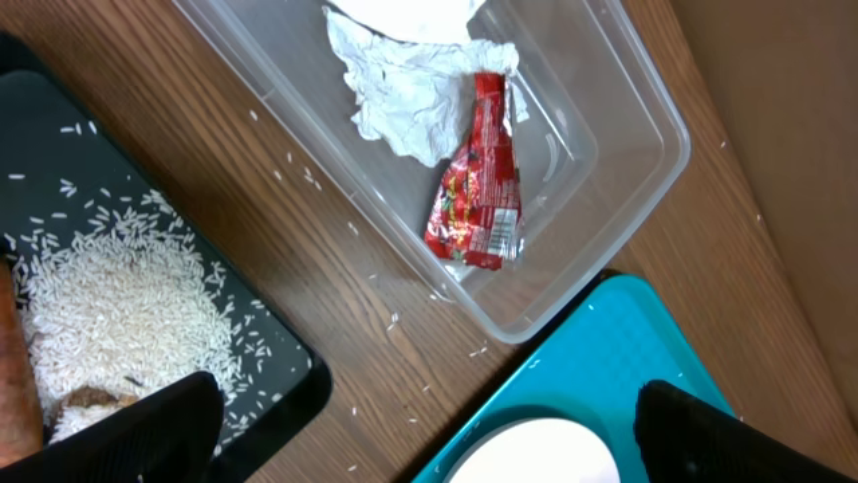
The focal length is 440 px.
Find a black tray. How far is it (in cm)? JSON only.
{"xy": [48, 154], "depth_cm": 24.4}
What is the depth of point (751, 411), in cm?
48.2
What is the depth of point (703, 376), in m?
0.428
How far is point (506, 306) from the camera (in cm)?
27.4
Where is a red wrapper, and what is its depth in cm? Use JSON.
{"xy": [475, 219], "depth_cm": 31.4}
